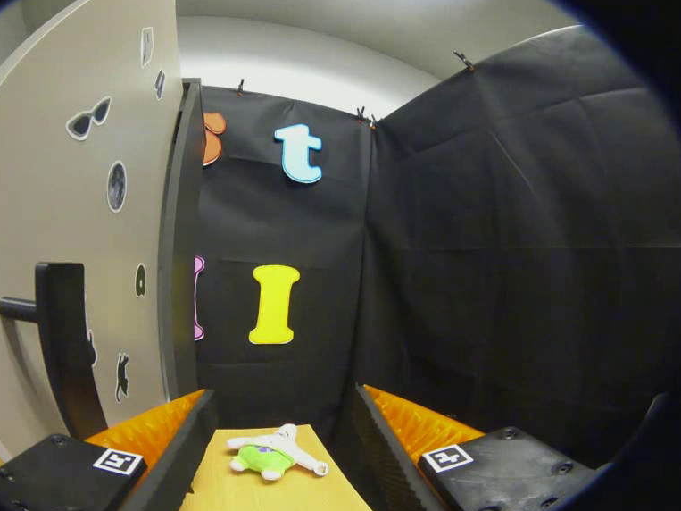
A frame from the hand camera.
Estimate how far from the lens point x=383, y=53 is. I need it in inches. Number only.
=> 54.9
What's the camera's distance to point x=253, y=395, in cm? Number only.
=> 79.5
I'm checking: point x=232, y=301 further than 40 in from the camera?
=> No
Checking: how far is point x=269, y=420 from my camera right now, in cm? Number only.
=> 81.3
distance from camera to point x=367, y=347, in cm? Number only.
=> 91.3
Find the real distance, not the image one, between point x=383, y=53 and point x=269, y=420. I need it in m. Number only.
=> 2.250
